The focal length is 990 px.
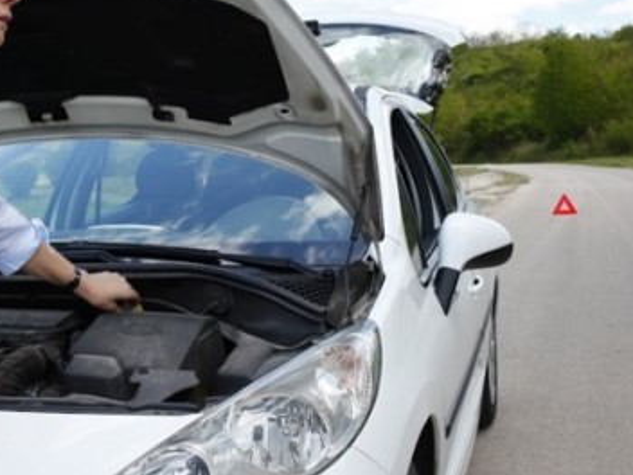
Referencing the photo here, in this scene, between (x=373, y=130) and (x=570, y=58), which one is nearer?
(x=373, y=130)

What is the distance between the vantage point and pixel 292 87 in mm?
2905

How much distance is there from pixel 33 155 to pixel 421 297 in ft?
4.75

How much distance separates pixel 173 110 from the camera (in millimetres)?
3215

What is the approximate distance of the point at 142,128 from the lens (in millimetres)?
3295

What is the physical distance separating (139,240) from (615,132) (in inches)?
2818

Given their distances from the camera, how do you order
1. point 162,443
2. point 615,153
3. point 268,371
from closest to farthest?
point 162,443
point 268,371
point 615,153

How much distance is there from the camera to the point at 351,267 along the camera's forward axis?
2.67m

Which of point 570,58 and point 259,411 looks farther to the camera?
point 570,58

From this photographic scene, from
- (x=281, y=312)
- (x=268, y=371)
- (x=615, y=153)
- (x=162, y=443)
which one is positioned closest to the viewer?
(x=162, y=443)

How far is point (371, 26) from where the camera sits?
476 cm

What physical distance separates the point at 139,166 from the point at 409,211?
89cm

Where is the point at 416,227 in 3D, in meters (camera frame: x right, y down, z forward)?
(0.32, -0.03, 3.33)

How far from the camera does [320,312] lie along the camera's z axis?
2.68m

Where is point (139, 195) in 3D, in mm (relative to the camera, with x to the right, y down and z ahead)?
(-574, -137, 3181)

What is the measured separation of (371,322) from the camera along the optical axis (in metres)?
2.28

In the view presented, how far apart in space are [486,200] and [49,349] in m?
19.9

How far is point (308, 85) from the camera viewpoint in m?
2.85

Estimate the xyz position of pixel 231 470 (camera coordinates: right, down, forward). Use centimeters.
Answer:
(-16, 43, 183)

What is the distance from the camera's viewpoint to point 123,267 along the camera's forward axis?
282 centimetres

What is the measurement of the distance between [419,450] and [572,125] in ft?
263

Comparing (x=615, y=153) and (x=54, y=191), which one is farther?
(x=615, y=153)

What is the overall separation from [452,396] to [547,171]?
127 feet
